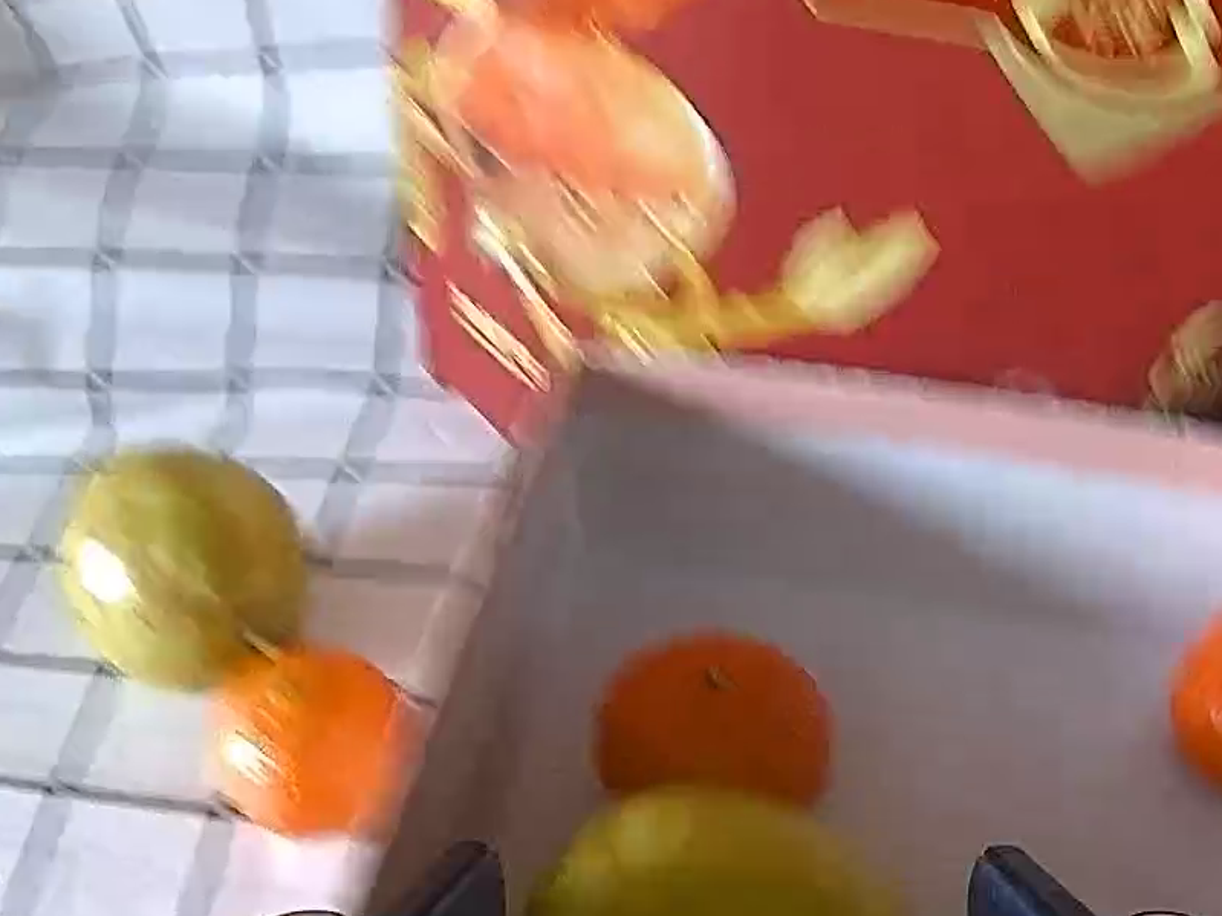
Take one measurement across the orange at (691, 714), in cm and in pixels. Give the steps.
Actual size ≈ 4.6 cm
Edge pixels: (598, 708), (829, 723)
Apparent size = sqrt((829 - 598)^2 + (723 - 708)^2) = 231 px
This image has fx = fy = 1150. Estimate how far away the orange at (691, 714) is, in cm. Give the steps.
Distance = focal length * actual size / apparent size = 1150 * 4.6 / 231 = 22.9 cm
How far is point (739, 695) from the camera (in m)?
0.222
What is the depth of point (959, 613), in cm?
27.2
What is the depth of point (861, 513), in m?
0.259
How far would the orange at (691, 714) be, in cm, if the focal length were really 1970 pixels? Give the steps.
Distance = focal length * actual size / apparent size = 1970 * 4.6 / 231 = 39.2 cm
